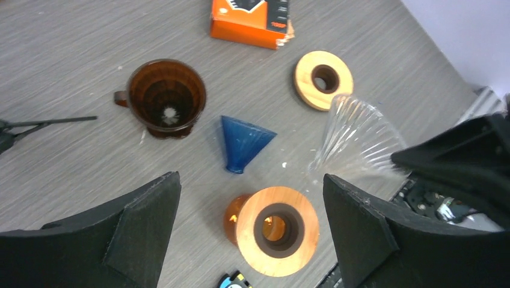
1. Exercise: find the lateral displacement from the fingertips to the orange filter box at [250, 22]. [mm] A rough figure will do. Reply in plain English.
I'd say 5 mm to the left.
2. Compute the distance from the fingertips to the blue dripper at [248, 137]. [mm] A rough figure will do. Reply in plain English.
I estimate 268 mm.
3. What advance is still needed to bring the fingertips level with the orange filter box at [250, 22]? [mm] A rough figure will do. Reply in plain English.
365 mm ahead.
